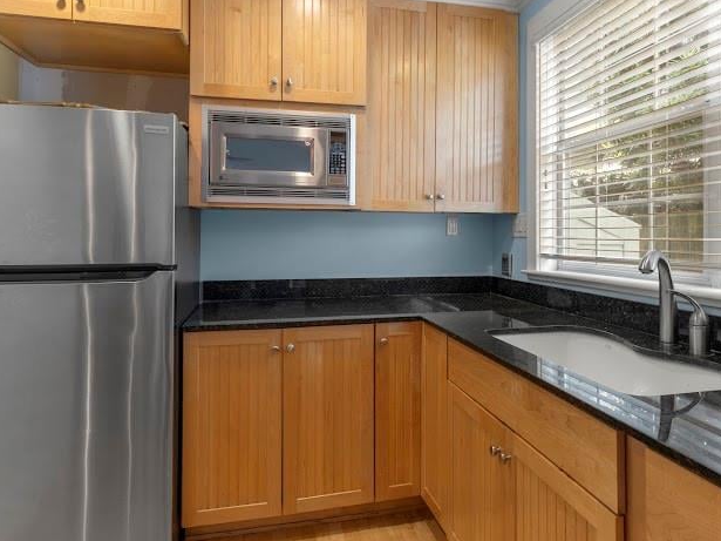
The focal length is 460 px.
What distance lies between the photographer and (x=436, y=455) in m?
1.76

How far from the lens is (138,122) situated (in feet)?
5.00

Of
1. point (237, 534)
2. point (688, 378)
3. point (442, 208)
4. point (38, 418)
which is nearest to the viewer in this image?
point (688, 378)

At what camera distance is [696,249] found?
1.42m

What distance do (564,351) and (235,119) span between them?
157cm

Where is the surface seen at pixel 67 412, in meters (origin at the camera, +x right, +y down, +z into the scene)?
(-0.93, 0.45, 1.47)

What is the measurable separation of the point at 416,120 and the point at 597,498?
1.74m

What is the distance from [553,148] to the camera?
2.07 metres

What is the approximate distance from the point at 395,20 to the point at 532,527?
6.80 feet

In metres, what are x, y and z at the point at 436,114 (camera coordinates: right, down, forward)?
(0.36, -0.74, 2.20)

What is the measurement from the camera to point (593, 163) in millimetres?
1836

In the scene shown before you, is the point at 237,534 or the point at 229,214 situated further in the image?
the point at 229,214

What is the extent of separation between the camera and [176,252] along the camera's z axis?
1.63 metres

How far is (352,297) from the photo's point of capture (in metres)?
2.41

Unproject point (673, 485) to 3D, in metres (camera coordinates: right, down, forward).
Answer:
(0.49, 0.33, 0.72)

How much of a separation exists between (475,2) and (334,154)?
106cm

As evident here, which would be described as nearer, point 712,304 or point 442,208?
point 712,304

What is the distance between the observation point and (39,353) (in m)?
1.46

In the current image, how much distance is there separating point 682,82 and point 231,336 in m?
1.74

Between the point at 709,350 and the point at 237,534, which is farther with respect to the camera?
the point at 237,534

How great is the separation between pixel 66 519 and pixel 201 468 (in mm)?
432

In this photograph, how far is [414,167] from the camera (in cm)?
219

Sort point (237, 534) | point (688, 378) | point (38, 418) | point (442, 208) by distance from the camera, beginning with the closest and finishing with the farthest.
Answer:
point (688, 378), point (38, 418), point (237, 534), point (442, 208)
